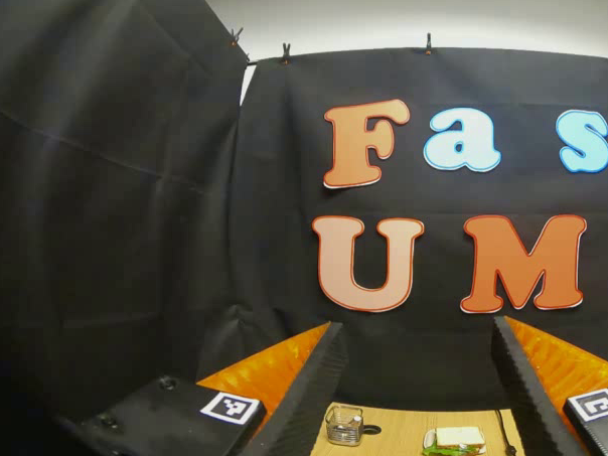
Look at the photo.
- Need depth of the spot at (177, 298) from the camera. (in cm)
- 71.5 centimetres
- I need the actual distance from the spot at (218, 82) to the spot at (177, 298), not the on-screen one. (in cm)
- 71.8 centimetres
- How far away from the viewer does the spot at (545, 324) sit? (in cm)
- 62.5 centimetres
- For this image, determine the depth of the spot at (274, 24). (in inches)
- 87.6 inches
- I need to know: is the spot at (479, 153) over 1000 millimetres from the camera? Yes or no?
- No
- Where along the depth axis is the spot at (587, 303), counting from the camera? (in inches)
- 22.7 inches
